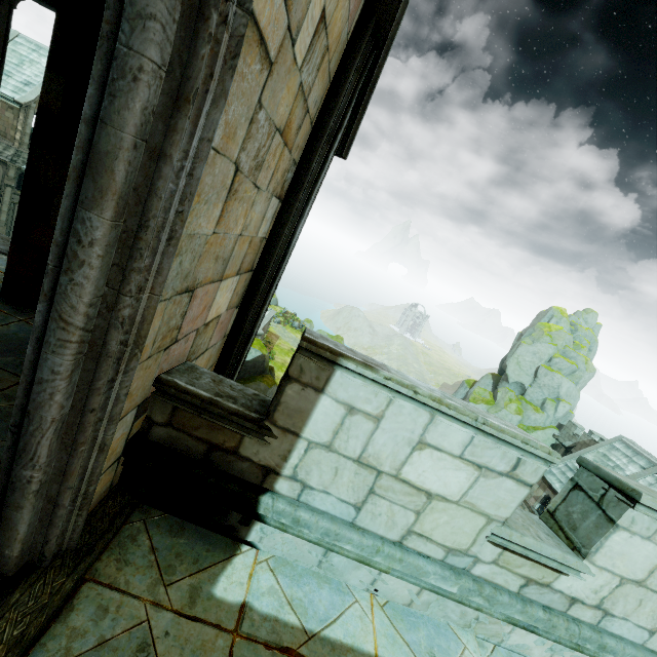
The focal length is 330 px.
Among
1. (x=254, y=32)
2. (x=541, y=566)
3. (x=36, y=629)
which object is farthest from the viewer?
(x=541, y=566)

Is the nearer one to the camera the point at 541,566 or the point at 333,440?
the point at 333,440

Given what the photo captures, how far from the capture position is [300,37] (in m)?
2.25

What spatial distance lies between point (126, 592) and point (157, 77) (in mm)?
3045

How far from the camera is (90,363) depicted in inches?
67.6

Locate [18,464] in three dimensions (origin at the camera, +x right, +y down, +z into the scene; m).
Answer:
(-1.67, 0.73, 1.77)

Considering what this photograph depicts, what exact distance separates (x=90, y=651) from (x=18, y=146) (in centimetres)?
4625

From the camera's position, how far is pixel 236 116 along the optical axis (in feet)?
6.17

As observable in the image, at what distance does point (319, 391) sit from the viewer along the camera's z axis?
2.51 meters

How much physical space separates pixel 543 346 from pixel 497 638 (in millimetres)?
41592

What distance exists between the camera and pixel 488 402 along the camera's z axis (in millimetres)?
37062

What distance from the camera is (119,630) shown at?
204 cm

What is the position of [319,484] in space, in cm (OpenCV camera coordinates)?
(-7, 129, 272)

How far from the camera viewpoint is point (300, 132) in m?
3.37

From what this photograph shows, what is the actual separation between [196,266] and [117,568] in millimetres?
2227

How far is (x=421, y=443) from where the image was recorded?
2.58 metres

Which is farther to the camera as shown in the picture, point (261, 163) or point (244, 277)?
point (244, 277)

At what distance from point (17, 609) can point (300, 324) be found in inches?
2141

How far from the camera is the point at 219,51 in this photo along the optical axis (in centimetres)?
138

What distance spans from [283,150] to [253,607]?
384 cm

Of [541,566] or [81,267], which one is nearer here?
[81,267]

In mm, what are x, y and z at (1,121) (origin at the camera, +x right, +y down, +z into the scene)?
(-31632, -20012, 31781)

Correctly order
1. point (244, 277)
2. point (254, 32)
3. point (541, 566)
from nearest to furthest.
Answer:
point (254, 32), point (541, 566), point (244, 277)
